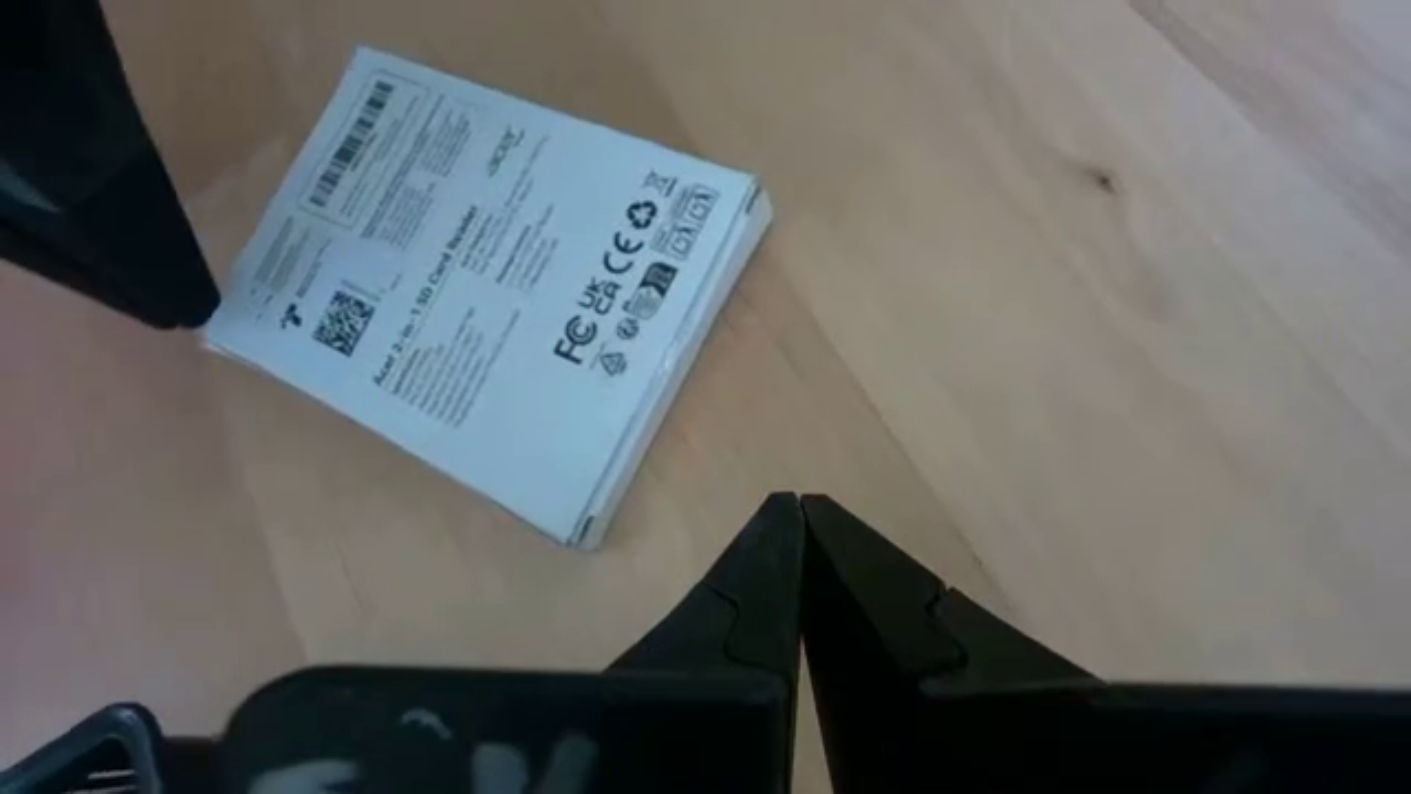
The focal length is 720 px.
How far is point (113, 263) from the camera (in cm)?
14.3
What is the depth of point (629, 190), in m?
0.15
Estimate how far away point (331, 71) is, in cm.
20.1
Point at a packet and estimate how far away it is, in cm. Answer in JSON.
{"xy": [497, 279], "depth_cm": 15.5}
